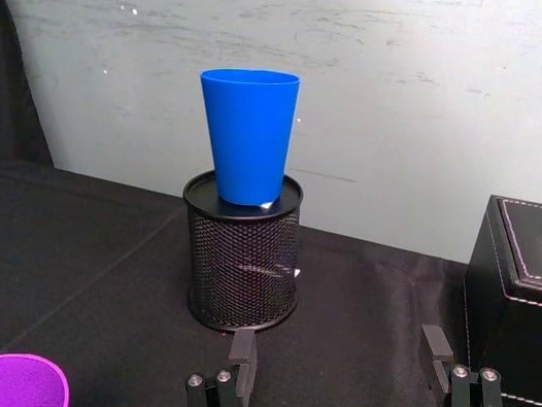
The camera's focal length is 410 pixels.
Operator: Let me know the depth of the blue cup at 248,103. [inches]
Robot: About 9.2 in.
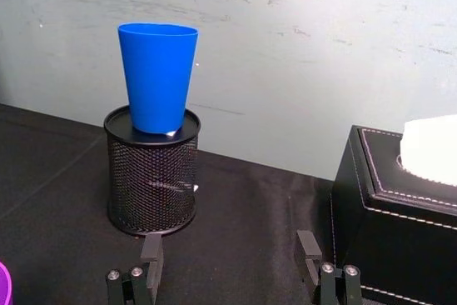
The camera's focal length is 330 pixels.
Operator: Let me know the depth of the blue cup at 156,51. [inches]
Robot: About 9.2 in.
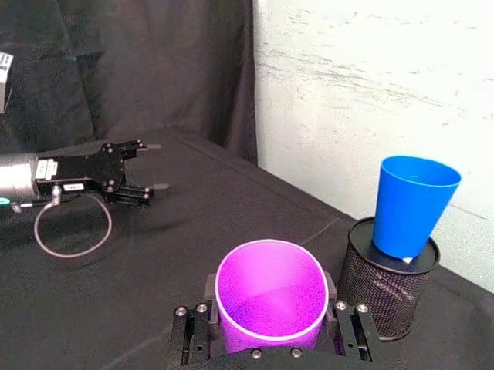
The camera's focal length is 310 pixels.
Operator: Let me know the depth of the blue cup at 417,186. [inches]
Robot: About 9.3 in.
